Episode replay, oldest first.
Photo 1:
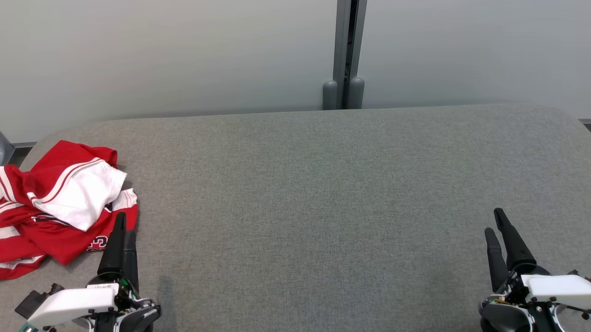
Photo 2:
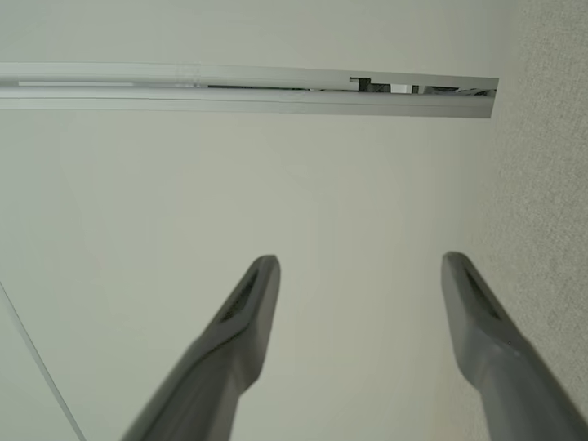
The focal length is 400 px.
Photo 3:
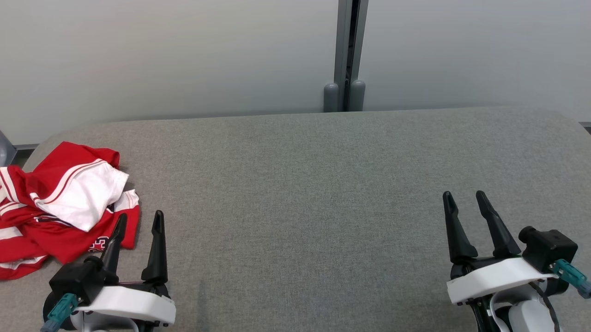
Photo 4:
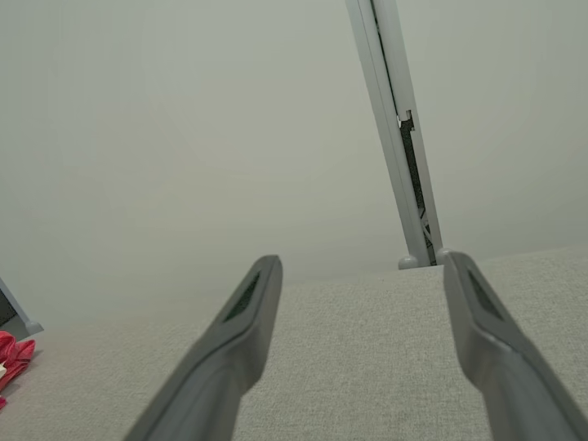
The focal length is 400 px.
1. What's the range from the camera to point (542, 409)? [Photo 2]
about 59 mm
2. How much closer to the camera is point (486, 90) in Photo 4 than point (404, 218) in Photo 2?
148 mm
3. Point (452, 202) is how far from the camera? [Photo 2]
about 711 mm
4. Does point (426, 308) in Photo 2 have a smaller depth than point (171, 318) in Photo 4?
no
